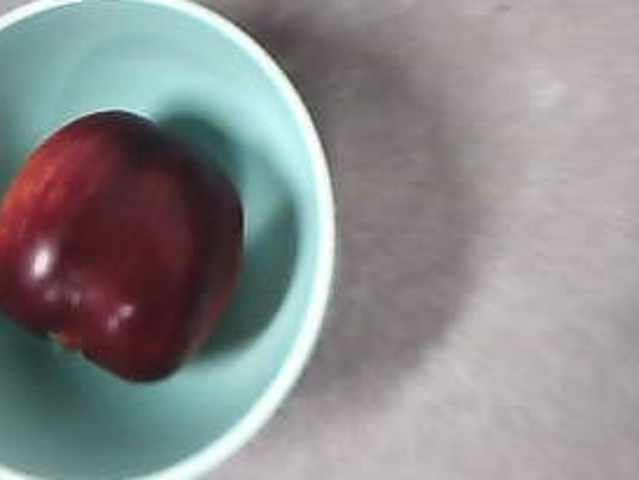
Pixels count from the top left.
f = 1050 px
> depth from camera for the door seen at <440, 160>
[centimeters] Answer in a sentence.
This image doesn't seem to have a door in it.
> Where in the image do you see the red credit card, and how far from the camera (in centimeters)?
I'd need a view that shows the red credit card, and this one doesn't.
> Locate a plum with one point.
<115, 245>
